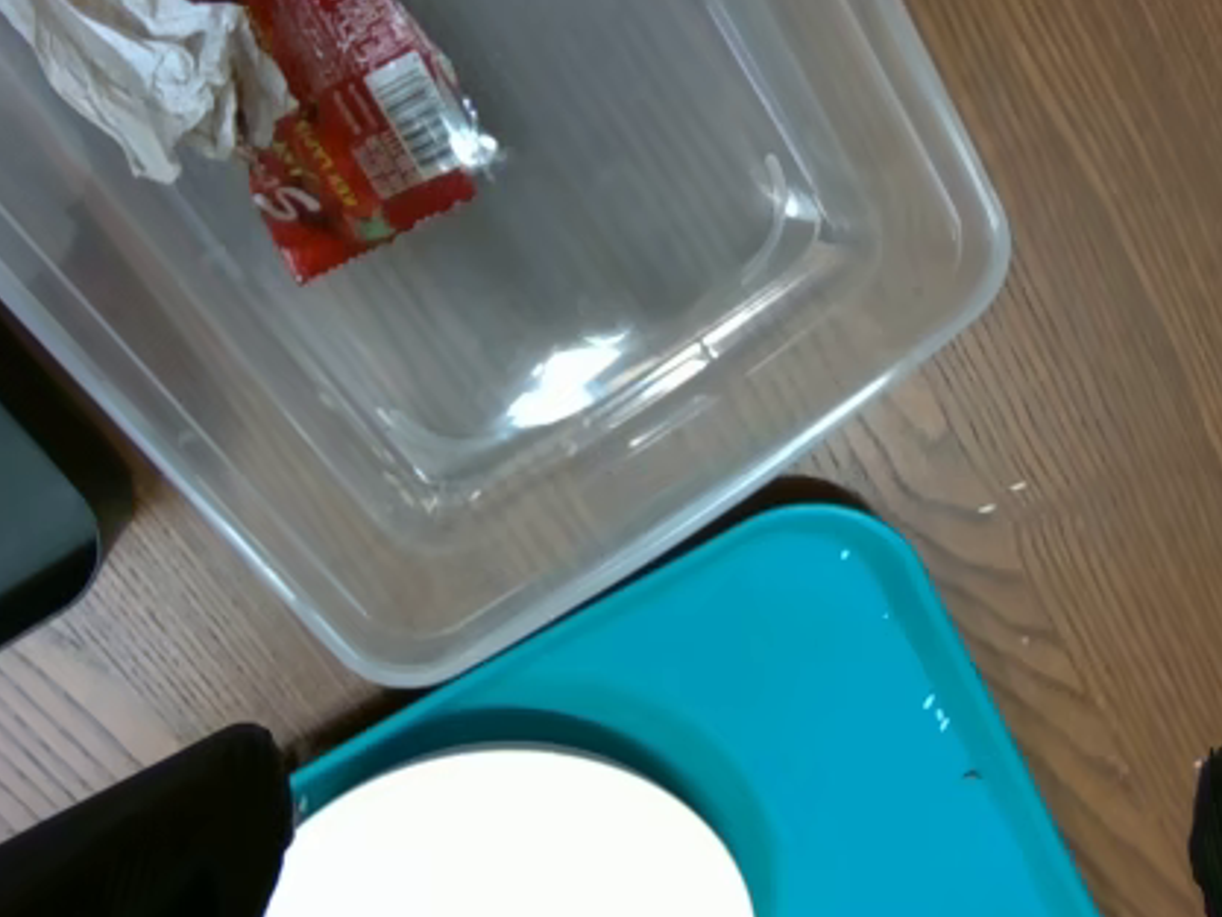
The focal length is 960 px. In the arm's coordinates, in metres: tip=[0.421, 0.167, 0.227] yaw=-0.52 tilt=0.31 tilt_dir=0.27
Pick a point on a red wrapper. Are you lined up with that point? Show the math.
Red wrapper: pixel (373, 159)
Spot straight below the gripper: (590, 378)
Error right in the picture ≈ -0.060 m
Error up in the picture ≈ 0.068 m
Picture right, in the arm's axes = (cos(yaw), sin(yaw)) = (cos(-0.52), sin(-0.52)) = (0.868, -0.497)
Picture up, in the arm's axes = (-sin(yaw), cos(yaw)) = (0.497, 0.868)
Move = error right × picture right + error up × picture up = -0.060 × (0.868, -0.497) + 0.068 × (0.497, 0.868) = (-0.018, 0.089) m
Goal = tip + move = (0.421, 0.167) + (-0.018, 0.089) = (0.403, 0.256) m
Length of the move = √((-0.018)² + 0.089²) = 0.091 m
Lined up (within 0.02 m)? 0.091 ≥ 0.02, so no
